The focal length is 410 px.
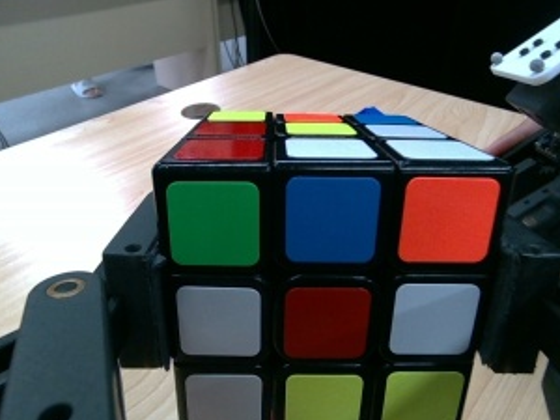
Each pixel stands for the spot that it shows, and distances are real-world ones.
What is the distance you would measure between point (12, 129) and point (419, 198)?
2.15m

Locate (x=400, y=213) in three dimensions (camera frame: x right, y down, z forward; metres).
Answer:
(0.020, 0.001, 0.070)

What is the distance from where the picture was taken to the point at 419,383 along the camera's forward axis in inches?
3.17

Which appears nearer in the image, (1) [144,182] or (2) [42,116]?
(1) [144,182]

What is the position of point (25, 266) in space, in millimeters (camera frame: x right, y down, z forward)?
(-186, 41, 287)

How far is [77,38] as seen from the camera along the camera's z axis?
1.43 metres

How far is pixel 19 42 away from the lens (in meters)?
1.30

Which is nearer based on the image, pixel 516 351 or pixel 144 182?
pixel 516 351

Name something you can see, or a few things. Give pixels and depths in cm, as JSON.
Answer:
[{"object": "cube", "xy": [329, 262], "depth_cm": 7.3}]

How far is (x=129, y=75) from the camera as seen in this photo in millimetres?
2352

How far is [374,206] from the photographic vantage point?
6.9cm

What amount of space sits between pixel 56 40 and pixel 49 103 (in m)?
0.76

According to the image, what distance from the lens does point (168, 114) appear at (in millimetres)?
494

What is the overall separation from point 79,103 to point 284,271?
2.28 metres

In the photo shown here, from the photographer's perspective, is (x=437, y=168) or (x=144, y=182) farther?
(x=144, y=182)

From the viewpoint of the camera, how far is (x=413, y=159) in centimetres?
6.9

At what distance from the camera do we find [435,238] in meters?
0.07

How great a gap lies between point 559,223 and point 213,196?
0.18m
